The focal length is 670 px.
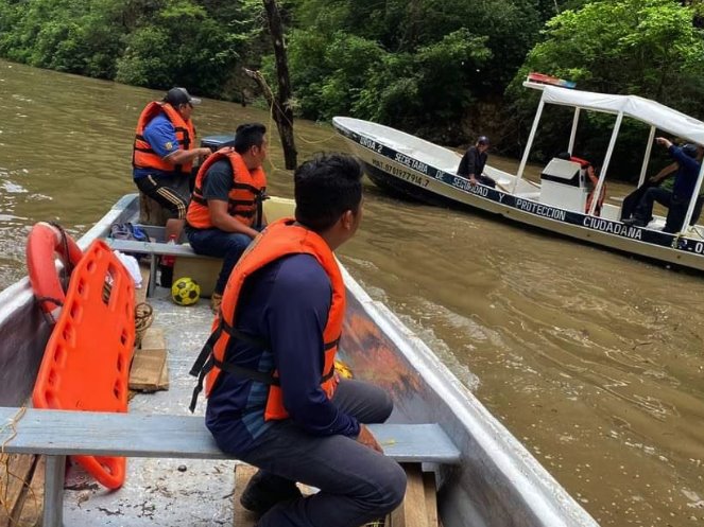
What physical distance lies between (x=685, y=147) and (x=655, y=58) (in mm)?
9095

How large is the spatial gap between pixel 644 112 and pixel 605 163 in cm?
89

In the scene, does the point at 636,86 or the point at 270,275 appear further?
the point at 636,86

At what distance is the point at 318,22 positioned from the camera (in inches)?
1046

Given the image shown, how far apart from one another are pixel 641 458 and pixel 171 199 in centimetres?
403

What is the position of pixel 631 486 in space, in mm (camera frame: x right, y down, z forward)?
(1721, 1375, 4135)

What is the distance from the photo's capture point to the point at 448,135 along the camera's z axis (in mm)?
23113

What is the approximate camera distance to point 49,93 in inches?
911

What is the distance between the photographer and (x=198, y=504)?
2484 millimetres

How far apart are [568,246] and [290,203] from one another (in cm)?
609

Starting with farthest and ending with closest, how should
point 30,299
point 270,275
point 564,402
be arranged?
point 564,402
point 30,299
point 270,275

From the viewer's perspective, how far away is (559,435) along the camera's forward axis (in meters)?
4.65

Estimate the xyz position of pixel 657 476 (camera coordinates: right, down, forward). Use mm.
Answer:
(1937, 1352, 4251)

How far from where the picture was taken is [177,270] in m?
4.76

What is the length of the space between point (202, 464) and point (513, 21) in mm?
22205

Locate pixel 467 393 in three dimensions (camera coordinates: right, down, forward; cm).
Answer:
(47, 53, 271)

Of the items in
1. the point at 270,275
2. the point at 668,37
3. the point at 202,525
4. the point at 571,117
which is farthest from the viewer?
the point at 571,117

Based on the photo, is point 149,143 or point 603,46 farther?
point 603,46

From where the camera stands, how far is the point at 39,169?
36.5 ft

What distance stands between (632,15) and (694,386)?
46.6 feet

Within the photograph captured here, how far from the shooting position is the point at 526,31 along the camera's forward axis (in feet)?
74.6

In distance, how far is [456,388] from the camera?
2.71 m

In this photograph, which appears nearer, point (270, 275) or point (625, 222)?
point (270, 275)
